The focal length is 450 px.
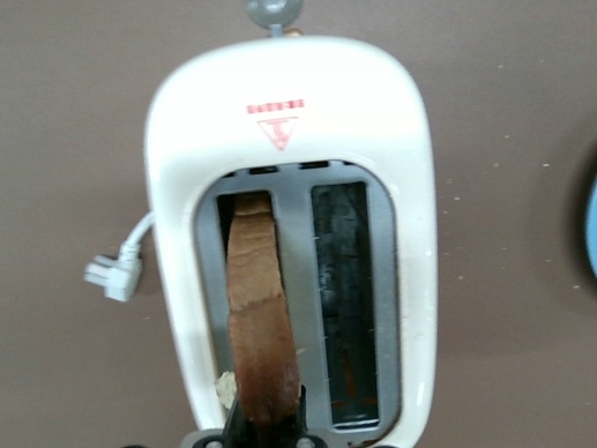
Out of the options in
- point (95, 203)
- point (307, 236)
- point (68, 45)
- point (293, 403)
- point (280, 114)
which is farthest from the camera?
point (95, 203)

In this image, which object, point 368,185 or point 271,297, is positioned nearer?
point 271,297

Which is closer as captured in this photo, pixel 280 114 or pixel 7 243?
pixel 280 114

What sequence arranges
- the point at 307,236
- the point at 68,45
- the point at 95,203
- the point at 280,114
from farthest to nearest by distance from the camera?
the point at 95,203, the point at 68,45, the point at 307,236, the point at 280,114

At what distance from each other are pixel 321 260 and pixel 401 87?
84mm

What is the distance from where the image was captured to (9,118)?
1.115 feet

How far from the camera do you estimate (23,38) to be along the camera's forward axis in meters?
0.33

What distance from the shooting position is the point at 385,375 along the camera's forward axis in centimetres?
21.9

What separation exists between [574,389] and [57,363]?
1.549 feet

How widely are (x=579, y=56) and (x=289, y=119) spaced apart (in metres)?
0.27

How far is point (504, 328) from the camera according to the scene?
0.39m

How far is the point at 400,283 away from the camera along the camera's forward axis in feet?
0.67

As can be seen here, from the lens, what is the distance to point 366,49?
0.19 m

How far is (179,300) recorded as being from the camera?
206 mm

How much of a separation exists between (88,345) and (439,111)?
354mm

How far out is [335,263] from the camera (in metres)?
0.21

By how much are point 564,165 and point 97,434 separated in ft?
1.55

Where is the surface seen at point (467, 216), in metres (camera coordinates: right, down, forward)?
(0.136, -0.006, 0.360)

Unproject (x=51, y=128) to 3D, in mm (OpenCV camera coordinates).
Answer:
(-188, -73, 342)

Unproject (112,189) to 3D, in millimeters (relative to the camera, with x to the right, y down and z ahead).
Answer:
(-147, -27, 353)

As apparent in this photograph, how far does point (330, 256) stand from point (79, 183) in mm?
239

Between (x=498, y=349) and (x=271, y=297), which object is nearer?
(x=271, y=297)

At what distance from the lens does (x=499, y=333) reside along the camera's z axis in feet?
1.27
